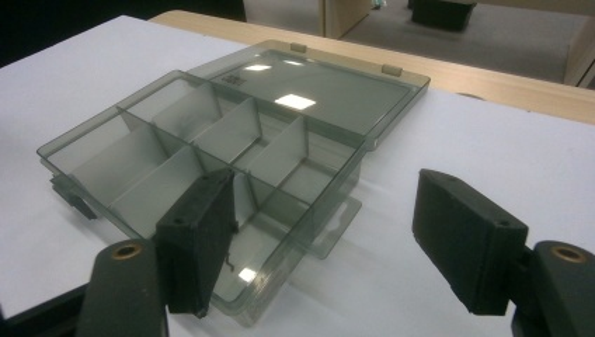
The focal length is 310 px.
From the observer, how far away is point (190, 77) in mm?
276

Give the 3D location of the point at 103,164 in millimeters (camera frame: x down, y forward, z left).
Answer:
(-3, 210, 134)

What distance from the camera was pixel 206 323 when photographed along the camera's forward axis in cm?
16.8

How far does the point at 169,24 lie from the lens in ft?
1.716

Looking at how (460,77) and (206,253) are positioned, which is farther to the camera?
(460,77)

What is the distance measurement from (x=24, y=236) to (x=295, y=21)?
2.128 metres

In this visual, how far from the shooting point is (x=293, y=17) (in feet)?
6.924

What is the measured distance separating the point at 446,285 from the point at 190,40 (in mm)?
423

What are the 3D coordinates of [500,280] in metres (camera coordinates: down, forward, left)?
(0.026, 0.070, -0.047)

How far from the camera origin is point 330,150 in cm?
22.8

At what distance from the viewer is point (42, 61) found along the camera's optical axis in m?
0.409

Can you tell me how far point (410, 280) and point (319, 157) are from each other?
0.356 feet

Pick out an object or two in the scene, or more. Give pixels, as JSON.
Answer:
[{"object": "box", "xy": [211, 153]}]

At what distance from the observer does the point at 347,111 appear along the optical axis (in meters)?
0.281

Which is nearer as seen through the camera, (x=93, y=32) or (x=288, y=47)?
(x=288, y=47)

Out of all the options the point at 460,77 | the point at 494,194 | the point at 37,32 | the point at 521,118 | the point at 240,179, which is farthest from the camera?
the point at 37,32

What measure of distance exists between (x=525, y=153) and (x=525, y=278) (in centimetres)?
21.7

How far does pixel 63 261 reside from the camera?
0.201 meters
